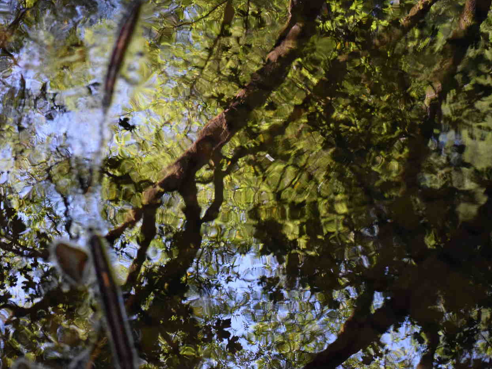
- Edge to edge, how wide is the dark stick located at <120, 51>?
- Roughly 0.018 meters.
